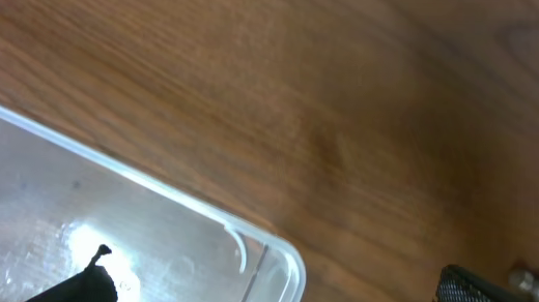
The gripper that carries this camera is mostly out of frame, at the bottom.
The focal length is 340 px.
<question>Robot, how far are your fingertips from the container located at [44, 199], in inches? Answer in JSON.</question>
<answer>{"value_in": 9.2}</answer>
